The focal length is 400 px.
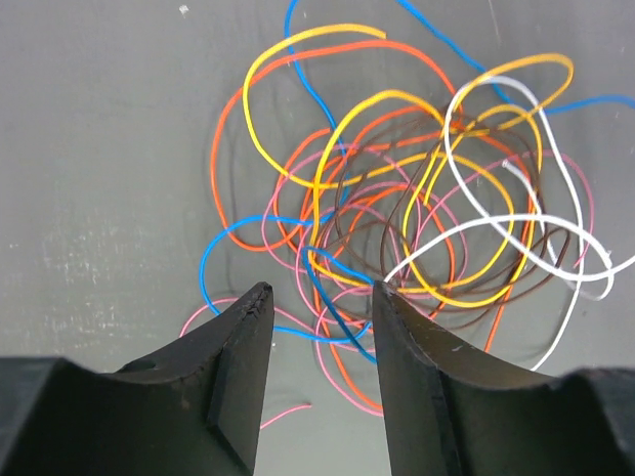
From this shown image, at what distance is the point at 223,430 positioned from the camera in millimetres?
78

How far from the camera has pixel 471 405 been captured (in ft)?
0.160

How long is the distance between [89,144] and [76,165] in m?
0.013

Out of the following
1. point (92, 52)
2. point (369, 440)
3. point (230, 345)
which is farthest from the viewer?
point (369, 440)

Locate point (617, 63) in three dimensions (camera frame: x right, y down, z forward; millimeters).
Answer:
(179, -104, 236)

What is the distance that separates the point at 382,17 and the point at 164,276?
18.4cm

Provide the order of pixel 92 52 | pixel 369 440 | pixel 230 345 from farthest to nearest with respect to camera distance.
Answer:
pixel 369 440 → pixel 92 52 → pixel 230 345

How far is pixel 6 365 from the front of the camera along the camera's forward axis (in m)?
0.035

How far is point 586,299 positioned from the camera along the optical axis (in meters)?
0.241

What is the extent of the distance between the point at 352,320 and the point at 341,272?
0.028m

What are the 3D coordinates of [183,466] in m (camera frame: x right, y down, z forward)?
(-0.022, 0.037, 0.065)

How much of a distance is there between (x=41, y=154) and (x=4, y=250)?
5.3 cm

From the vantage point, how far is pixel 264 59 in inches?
8.38

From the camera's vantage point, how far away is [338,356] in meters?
0.225

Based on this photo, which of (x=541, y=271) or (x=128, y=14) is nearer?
(x=128, y=14)

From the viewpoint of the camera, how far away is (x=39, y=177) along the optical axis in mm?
203

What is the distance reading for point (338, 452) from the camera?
0.228 metres

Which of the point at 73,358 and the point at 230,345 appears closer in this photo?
the point at 230,345

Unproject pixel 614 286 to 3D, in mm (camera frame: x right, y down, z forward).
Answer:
(183, 30, 243)

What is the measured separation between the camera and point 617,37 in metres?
0.235

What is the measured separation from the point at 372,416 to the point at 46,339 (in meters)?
0.182

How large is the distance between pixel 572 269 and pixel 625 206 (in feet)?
0.169

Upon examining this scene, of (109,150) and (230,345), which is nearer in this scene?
(230,345)
